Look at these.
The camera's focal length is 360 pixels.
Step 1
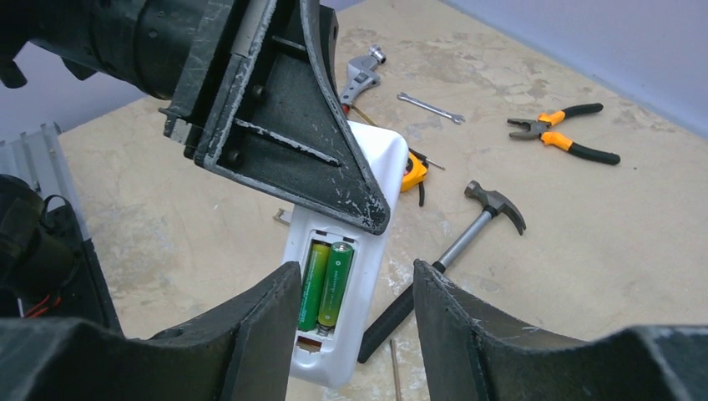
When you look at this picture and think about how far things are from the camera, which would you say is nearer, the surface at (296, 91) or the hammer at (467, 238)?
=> The surface at (296, 91)
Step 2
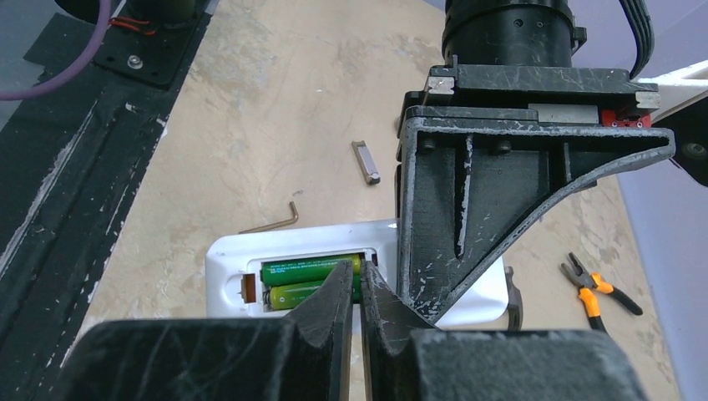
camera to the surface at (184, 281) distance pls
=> Approx. 30.4 centimetres
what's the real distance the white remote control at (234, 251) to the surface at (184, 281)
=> Approx. 17.9 centimetres
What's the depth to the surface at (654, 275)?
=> Approx. 57.0 centimetres
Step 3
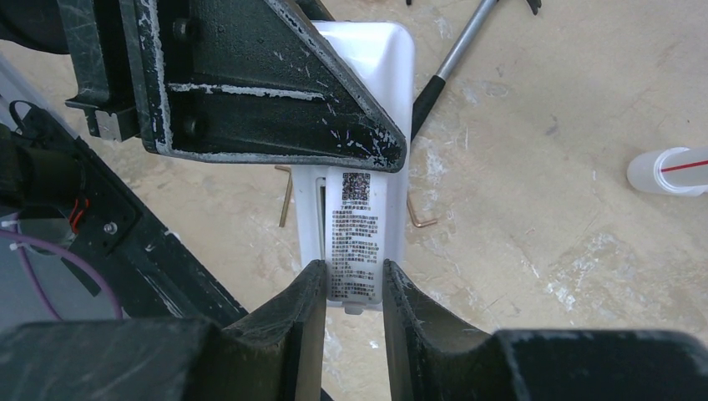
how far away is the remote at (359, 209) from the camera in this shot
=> Approx. 14.4 centimetres
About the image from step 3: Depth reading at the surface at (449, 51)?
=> Approx. 34.0 centimetres
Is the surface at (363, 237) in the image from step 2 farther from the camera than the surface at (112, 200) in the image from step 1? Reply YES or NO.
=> NO
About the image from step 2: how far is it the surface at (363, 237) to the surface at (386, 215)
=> Approx. 25.7 centimetres
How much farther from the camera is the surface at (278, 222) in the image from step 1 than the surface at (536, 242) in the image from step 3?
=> 10.9 centimetres
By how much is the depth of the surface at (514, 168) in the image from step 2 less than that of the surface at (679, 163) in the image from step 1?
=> 30.2 centimetres
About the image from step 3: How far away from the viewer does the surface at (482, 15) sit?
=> Approx. 32.4 centimetres
